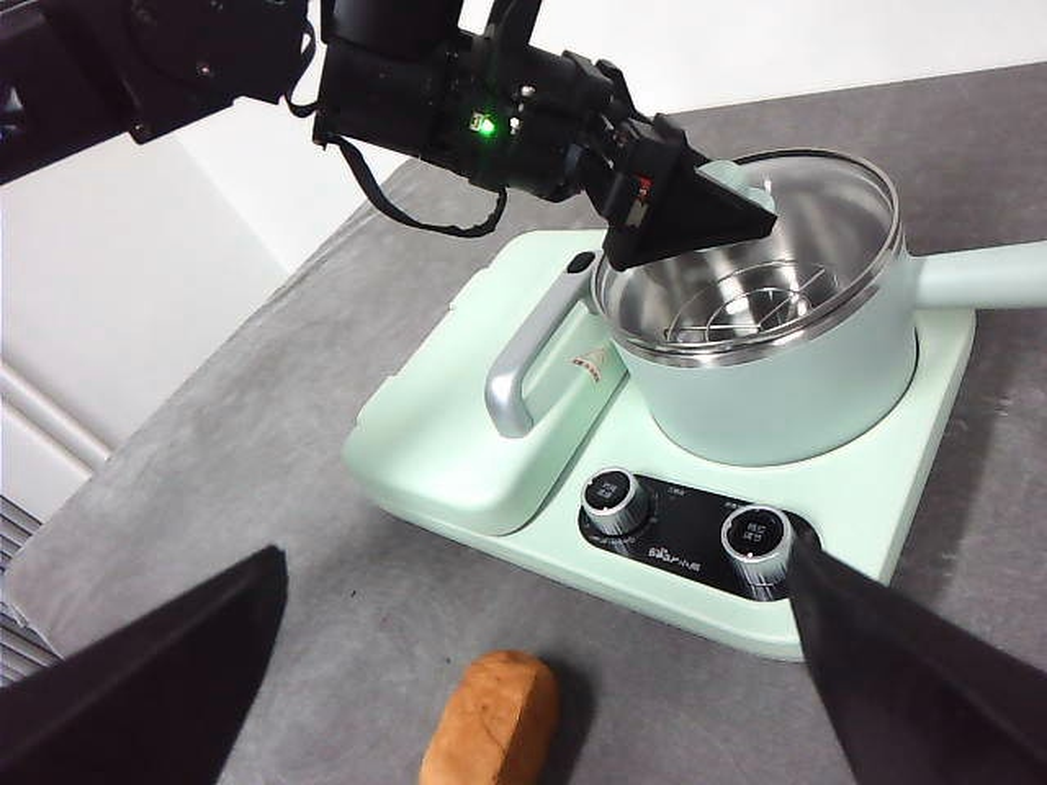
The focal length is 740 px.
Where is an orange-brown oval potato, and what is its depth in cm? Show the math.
Pixel: (496, 726)
Opposite edges: (444, 709), (548, 743)
Size in the image = sqrt((548 - 444)**2 + (743 - 709)**2) = 109 px
Actual size ~ 5.7 cm
Depth = focal length * actual size / size in the image = 740 * 5.7 / 109 = 38.7 cm
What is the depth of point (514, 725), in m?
0.369
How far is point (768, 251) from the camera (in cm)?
42.5
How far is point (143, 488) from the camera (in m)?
0.782
